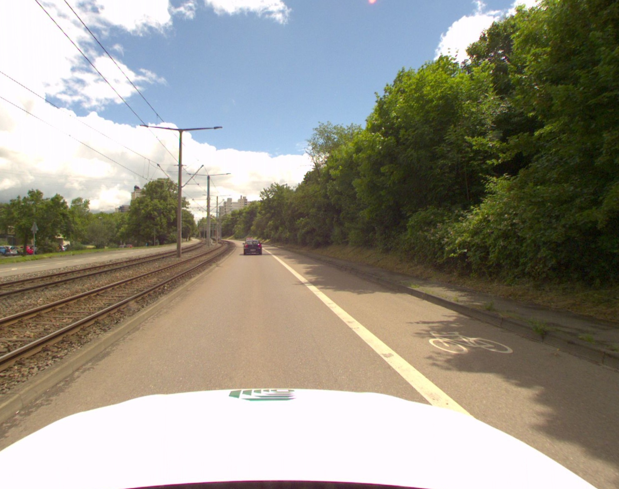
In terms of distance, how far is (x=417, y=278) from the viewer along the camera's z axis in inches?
544

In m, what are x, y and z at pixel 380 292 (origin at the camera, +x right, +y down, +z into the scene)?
(1.87, 1.31, 11.56)

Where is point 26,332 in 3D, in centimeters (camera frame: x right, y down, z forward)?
(-504, 154, 656)

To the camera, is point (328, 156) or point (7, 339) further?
point (328, 156)

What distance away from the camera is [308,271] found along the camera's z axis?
19004 mm

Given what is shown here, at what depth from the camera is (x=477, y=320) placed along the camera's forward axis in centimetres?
776

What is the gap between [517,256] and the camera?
10.5 m

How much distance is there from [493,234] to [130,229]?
73690mm

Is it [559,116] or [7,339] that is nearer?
[7,339]

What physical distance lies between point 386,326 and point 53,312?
704 centimetres

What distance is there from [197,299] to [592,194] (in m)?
8.43

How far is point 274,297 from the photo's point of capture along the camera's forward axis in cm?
1044

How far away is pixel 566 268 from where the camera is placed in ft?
31.2

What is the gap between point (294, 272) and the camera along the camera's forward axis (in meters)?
18.1

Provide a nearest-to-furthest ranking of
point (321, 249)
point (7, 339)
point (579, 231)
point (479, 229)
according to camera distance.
point (7, 339), point (579, 231), point (479, 229), point (321, 249)

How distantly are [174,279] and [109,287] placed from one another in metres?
3.23

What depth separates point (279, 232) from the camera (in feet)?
248

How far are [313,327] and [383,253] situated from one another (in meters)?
15.0

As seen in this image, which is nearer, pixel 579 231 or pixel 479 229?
pixel 579 231

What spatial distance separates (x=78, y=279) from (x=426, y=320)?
1277cm

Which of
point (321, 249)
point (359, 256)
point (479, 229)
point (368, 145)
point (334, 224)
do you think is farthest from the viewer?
point (321, 249)

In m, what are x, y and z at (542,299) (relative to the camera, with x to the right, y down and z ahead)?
(4.66, 1.10, 8.97)

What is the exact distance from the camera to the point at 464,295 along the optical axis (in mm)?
9996
